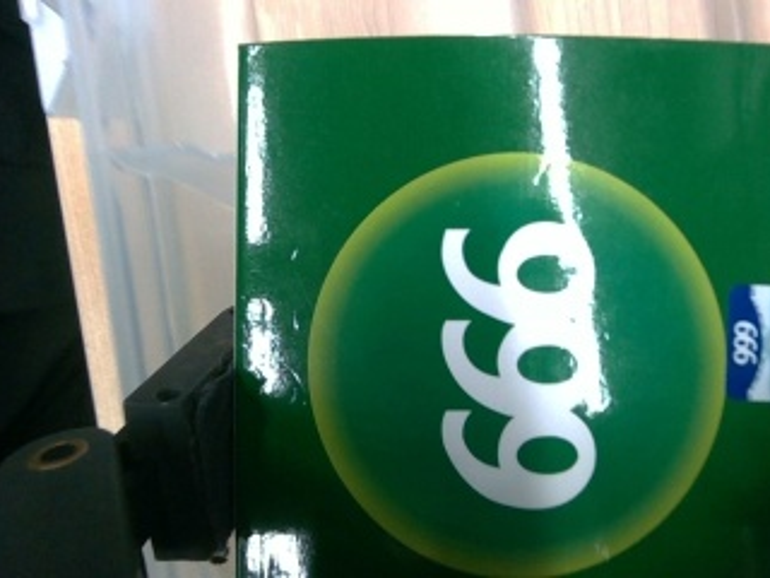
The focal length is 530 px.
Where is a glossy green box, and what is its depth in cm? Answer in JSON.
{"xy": [516, 203], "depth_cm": 7.0}
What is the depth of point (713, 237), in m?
0.071
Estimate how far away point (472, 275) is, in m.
0.070
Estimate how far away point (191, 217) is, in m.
0.181
